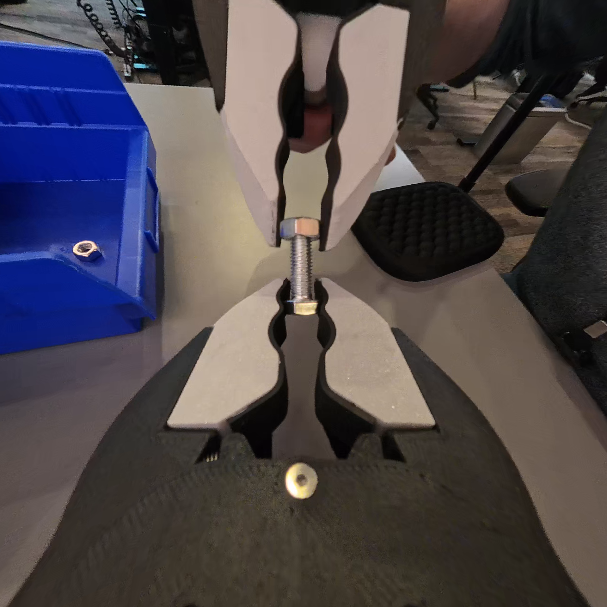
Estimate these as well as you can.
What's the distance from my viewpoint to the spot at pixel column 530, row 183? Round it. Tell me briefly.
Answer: Looks like 0.35 metres.
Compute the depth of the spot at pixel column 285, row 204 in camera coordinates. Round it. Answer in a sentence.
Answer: I'd estimate 0.11 metres.
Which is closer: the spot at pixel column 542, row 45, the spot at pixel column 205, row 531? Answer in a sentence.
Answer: The spot at pixel column 205, row 531 is in front.
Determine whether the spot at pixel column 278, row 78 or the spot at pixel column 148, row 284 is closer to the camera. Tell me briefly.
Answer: The spot at pixel column 278, row 78, I think.
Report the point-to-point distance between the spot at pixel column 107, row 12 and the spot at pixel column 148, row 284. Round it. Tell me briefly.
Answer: Looks like 3.66 metres.
